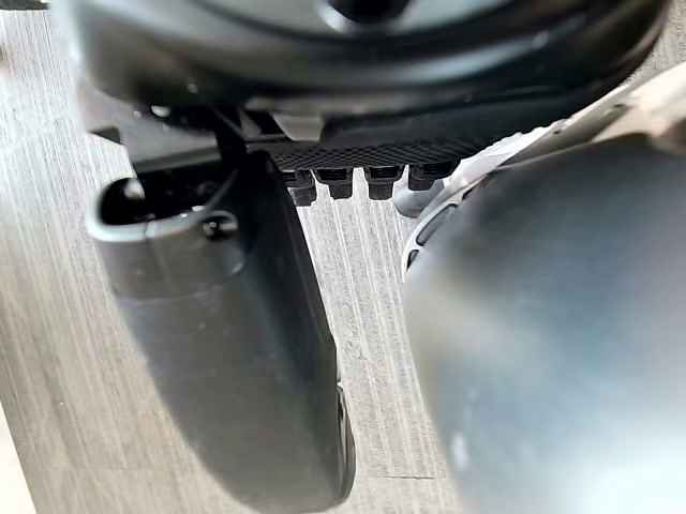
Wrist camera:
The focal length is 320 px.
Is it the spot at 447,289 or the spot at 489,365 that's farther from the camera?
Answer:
The spot at 447,289.
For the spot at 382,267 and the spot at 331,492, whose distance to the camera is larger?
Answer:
The spot at 382,267.
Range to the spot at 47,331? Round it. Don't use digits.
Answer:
Ninety centimetres.
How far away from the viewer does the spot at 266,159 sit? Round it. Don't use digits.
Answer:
Six centimetres.
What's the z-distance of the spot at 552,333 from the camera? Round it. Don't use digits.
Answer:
Eight centimetres.
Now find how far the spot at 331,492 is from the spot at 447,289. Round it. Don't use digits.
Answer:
Six centimetres.
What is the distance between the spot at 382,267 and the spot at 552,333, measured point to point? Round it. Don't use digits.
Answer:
Fifty-four centimetres.
